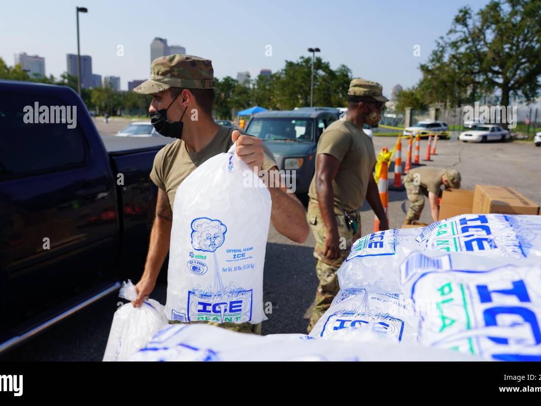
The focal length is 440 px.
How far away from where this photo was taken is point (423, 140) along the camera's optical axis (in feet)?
107

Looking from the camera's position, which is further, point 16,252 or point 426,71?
point 426,71

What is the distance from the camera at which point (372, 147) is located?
3430mm

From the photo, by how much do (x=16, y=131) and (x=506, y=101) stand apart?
41.3 meters

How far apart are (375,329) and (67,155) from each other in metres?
2.73

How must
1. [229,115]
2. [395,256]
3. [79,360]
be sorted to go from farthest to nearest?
[229,115] > [79,360] > [395,256]

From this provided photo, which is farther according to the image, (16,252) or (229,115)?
(229,115)

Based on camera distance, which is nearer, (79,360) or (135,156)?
(79,360)

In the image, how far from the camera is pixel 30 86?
309cm

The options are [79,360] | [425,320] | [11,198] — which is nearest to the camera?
[425,320]

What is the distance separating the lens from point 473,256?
43.0 inches

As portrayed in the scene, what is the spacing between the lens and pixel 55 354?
3265mm

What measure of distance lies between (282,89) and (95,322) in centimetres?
3354

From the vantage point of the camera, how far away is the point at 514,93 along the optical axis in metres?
38.1

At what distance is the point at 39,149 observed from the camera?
302 cm

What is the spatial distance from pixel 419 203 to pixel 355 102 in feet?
11.8

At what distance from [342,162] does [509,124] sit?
143 feet

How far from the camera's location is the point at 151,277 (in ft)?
7.29

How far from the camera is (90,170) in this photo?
3.31 meters

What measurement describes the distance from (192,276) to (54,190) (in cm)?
177

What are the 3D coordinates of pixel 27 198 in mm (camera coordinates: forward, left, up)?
(2732, 1521, 28)

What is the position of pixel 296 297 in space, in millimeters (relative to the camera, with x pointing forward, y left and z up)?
(4380, -258, -945)

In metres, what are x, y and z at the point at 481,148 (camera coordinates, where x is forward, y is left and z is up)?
(26.49, -12.76, 3.29)
